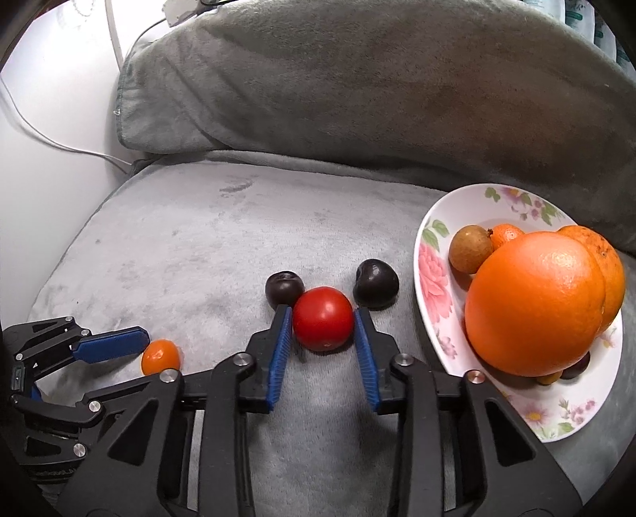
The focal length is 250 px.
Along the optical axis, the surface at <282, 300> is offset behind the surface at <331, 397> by 0.023 metres.
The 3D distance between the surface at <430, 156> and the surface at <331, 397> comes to 0.190 metres.
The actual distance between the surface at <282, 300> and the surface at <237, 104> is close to 0.207 metres.
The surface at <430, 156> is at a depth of 0.180 metres.
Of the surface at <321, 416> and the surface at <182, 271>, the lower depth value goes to the surface at <321, 416>.
